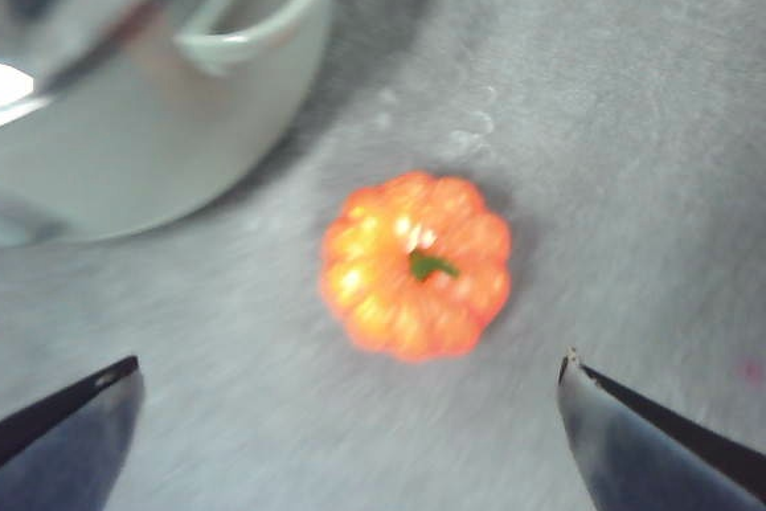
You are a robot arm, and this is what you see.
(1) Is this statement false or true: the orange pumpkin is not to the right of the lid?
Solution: false
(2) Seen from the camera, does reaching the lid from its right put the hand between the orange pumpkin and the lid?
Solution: yes
